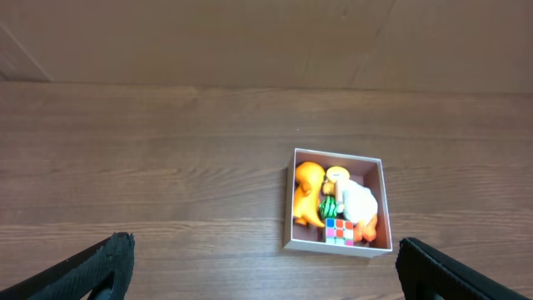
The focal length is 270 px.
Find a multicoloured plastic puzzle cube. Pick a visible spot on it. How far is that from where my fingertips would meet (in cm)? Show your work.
Where the fingertips would meet: pixel (264, 246), depth ≈ 9.5 cm
Multicoloured plastic puzzle cube: pixel (339, 227), depth ≈ 53.8 cm
Forward = object depth - fingertip depth = 53.8 - 9.5 = 44.3 cm
Right of the fingertips ≈ 14.4 cm
Down from the fingertips ≈ 12.0 cm
Total distance = √(forward² + right² + down²) = √(44.3² + 14.4² + 12.0²) = 48.1 cm
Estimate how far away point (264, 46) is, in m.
0.646
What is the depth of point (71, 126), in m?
0.651
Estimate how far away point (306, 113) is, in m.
0.743
